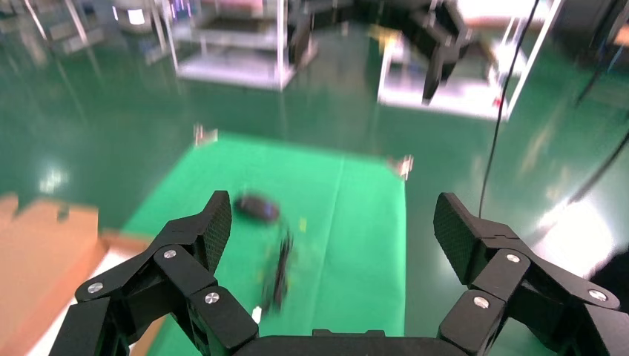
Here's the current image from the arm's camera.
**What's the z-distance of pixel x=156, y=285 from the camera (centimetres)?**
Approximately 9.7 cm

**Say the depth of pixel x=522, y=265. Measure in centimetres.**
Approximately 9.8 cm

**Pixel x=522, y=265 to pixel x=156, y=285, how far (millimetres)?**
Approximately 111 mm

